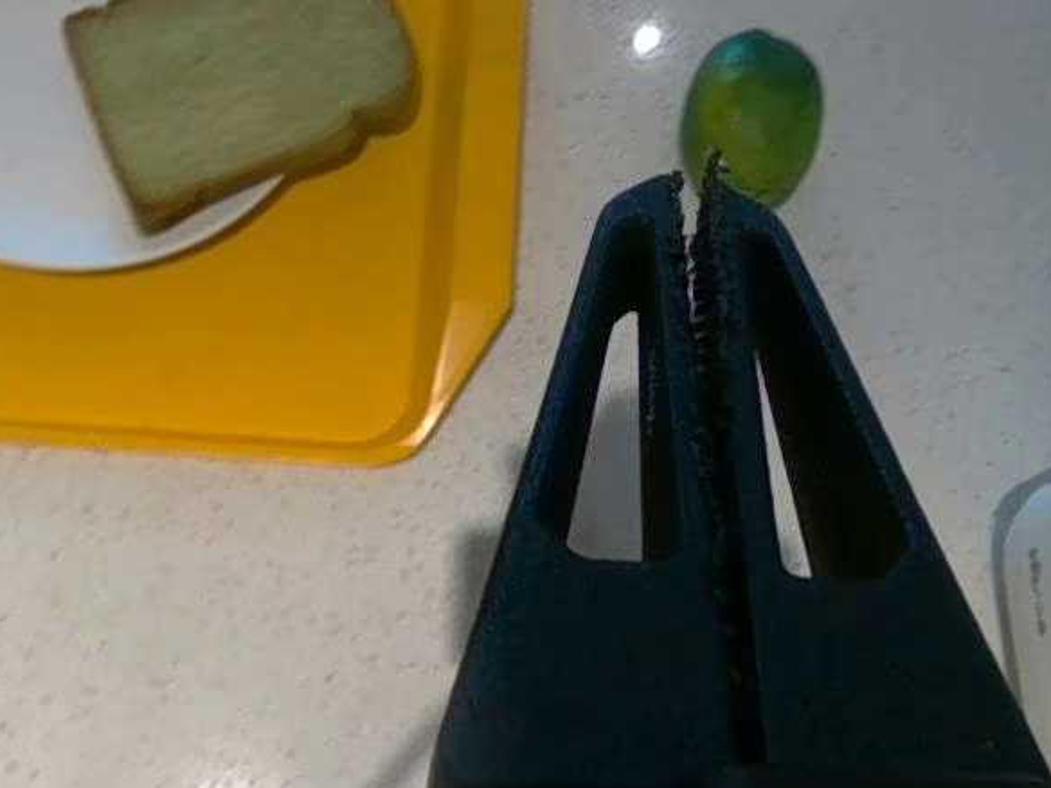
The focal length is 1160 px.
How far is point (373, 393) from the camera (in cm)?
48.0
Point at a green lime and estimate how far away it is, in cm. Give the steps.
Location: (756, 90)
Opposite edges: (690, 90), (817, 136)
Apparent span = sqrt((817 - 690)^2 + (136 - 90)^2) = 135 px
True span ≈ 5.8 cm
Depth = focal length * true span / apparent span = 1160 * 5.8 / 135 = 49.8 cm
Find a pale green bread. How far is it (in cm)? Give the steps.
Location: (245, 63)
Opposite edges: (99, 129), (393, 7)
Apparent span = sqrt((393 - 99)^2 + (129 - 7)^2) = 318 px
True span ≈ 13.1 cm
Depth = focal length * true span / apparent span = 1160 * 13.1 / 318 = 47.8 cm
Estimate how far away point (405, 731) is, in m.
0.439
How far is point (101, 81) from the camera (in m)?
0.480
